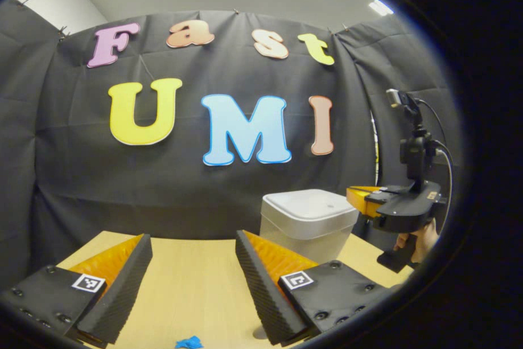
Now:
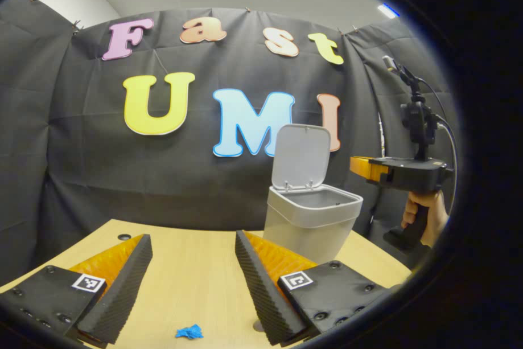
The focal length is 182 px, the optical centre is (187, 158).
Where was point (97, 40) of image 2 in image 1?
[82, 47]
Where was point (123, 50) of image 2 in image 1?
[109, 57]
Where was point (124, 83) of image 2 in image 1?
[110, 91]
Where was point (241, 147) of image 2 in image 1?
[232, 154]
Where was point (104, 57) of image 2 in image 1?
[89, 64]
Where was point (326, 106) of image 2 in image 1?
[318, 108]
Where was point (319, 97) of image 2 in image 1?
[311, 99]
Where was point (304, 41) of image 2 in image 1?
[293, 42]
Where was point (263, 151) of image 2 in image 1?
[255, 158]
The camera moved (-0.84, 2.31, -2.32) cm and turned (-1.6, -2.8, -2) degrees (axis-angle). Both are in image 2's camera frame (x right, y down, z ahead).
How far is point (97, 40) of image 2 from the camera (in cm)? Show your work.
Match in image 1: (82, 47)
Lens distortion: too large to triangulate
Estimated depth ≈ 73.7 cm
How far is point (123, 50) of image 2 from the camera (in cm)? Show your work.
Match in image 1: (109, 57)
Lens distortion: too large to triangulate
Estimated depth ≈ 73.2 cm
